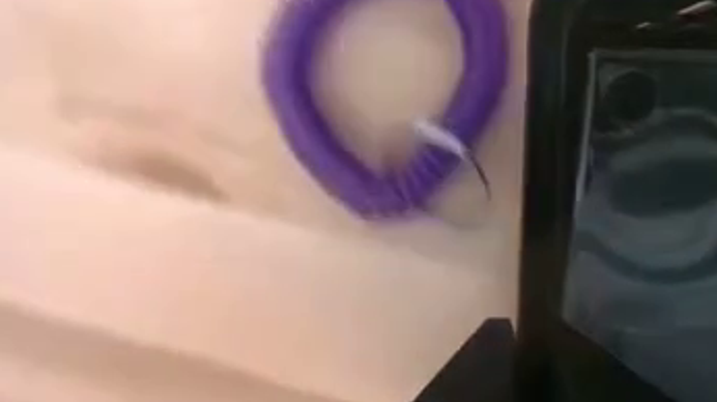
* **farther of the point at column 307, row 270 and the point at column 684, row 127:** the point at column 307, row 270
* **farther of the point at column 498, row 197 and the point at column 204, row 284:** the point at column 204, row 284
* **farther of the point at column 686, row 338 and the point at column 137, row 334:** the point at column 137, row 334
